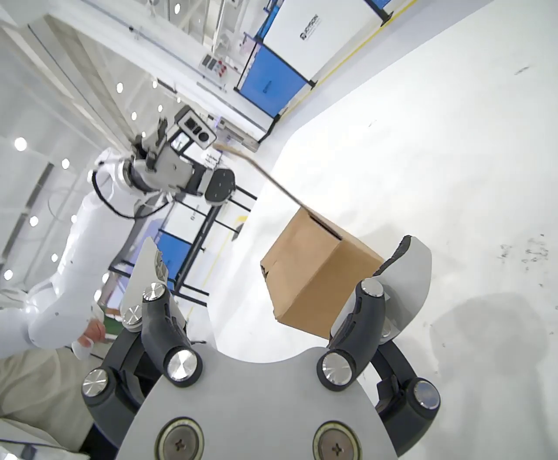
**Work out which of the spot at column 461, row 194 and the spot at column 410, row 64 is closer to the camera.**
the spot at column 461, row 194

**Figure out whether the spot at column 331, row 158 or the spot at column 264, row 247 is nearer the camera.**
the spot at column 331, row 158

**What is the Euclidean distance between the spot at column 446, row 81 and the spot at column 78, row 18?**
397.2 centimetres

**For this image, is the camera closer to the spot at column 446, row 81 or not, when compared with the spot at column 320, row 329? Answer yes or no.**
no

